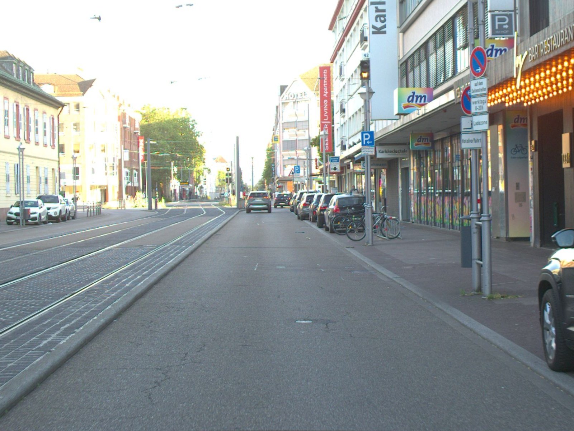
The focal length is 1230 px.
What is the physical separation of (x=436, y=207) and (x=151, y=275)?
2816cm

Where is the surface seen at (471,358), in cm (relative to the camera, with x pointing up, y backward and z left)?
(-131, -1140, -171)

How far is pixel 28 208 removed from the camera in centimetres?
6915

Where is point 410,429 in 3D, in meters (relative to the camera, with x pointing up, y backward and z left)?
(-1.37, -7.91, -0.79)

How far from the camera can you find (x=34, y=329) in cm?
1295

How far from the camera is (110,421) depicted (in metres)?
8.10

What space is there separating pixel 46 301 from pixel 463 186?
2665 cm

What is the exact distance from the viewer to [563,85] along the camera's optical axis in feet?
80.0

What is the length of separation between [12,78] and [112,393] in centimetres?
7128

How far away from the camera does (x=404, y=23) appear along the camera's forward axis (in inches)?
2159

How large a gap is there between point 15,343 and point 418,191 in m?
45.2

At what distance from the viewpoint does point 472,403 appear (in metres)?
8.94

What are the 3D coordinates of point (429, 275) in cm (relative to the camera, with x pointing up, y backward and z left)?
(-107, -2215, -256)

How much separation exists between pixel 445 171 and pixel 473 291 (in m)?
28.3

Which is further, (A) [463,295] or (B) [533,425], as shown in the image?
(A) [463,295]

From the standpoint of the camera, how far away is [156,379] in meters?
9.85

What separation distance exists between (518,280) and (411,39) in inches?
1483

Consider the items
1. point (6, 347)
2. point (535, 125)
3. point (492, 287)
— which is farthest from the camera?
point (535, 125)

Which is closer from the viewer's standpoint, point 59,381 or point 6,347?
point 59,381

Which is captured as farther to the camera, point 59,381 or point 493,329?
point 493,329

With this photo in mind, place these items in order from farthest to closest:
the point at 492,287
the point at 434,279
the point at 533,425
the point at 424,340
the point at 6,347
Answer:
the point at 434,279 → the point at 492,287 → the point at 424,340 → the point at 6,347 → the point at 533,425

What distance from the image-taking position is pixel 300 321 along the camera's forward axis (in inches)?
568

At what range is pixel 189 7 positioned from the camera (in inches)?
1143
